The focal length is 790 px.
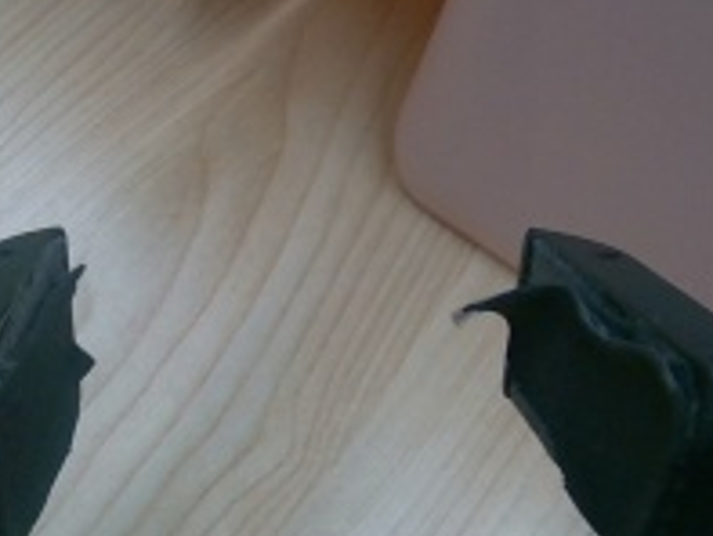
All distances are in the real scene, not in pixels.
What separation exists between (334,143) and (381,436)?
91mm

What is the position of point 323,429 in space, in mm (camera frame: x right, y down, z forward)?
(-9, 41, 198)

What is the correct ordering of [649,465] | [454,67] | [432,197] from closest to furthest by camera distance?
[649,465]
[454,67]
[432,197]

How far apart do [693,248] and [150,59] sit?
15.9 centimetres

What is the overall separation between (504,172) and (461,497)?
0.269 ft

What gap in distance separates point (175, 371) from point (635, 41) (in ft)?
0.41

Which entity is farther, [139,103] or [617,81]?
[139,103]

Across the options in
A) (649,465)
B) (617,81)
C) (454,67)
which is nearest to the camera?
(649,465)

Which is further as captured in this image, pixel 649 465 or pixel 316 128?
pixel 316 128

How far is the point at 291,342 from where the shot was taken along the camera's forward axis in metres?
0.21

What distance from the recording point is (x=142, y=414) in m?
0.19

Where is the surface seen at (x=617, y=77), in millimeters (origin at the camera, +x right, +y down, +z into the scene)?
(51, -38, 169)

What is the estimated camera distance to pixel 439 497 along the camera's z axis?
0.20 metres

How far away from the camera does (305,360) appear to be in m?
0.21

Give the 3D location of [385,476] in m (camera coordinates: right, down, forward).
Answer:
(0.007, 0.052, 0.197)

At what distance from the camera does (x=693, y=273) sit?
0.19 m

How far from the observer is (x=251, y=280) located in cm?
21.3

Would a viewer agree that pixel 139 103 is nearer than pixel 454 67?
No

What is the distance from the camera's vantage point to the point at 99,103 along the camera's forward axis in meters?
0.23

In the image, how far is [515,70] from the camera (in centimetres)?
18.2

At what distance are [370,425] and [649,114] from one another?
0.313 feet

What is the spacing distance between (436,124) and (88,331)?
104 millimetres

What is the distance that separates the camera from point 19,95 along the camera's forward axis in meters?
0.22
